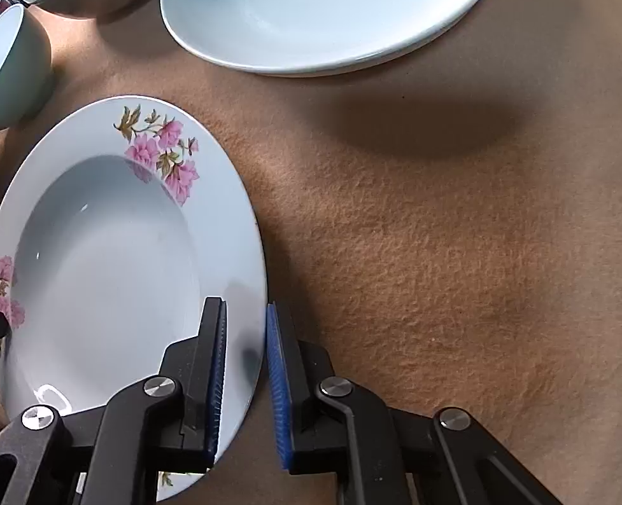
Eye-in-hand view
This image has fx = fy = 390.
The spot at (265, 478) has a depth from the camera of 14.5 cm.
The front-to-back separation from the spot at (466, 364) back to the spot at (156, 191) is 3.2 cm.
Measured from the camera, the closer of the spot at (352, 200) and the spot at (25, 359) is the spot at (352, 200).
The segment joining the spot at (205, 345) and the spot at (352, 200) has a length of 8.0 cm.
